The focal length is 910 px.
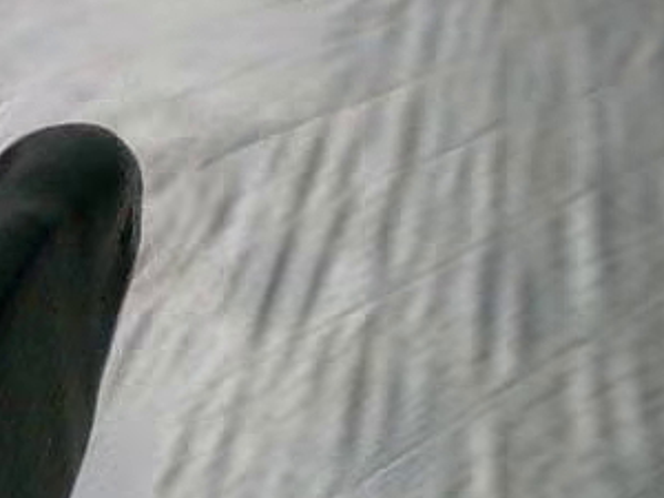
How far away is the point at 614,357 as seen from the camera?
1.809ft

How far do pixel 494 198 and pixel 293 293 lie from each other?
0.563 ft

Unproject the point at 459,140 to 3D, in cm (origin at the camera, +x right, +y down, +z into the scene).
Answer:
(10.2, -8.7, 71.6)

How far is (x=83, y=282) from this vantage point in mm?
87

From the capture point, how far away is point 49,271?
0.252 ft

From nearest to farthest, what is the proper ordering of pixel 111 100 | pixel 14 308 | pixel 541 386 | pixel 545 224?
pixel 14 308 → pixel 541 386 → pixel 545 224 → pixel 111 100

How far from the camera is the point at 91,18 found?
88.0 centimetres

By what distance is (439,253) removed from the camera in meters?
0.621

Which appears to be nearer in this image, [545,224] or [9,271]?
[9,271]

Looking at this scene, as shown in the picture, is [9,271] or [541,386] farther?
[541,386]

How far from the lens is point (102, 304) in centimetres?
9.6

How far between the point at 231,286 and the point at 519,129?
277mm

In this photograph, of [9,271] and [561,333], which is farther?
[561,333]

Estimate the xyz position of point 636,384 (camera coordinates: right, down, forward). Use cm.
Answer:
(17.9, 7.9, 53.7)

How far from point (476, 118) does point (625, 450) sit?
321 millimetres

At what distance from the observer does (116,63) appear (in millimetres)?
817

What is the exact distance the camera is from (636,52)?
2.660ft

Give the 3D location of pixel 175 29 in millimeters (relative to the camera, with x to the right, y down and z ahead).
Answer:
(-151, -211, 859)

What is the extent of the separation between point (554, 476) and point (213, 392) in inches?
7.74

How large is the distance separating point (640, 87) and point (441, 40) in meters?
0.186

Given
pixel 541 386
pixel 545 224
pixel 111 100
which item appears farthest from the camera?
pixel 111 100

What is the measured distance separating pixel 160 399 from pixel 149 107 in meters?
0.309

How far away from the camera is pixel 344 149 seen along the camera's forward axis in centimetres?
70.9
